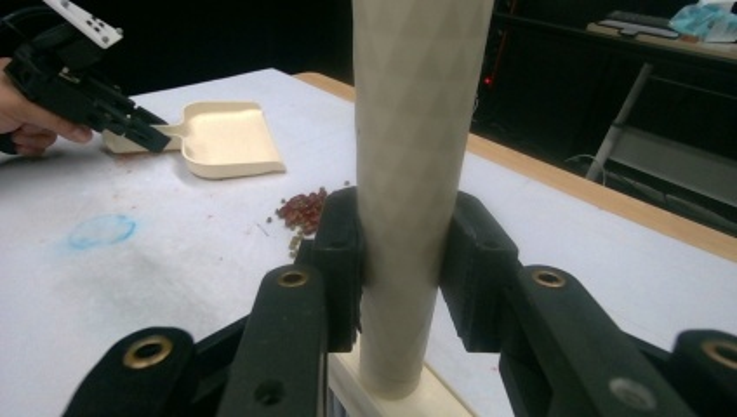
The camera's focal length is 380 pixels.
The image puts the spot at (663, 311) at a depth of 0.296 m.
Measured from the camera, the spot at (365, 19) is 0.061 m away.
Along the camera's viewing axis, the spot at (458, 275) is 0.082 m out.
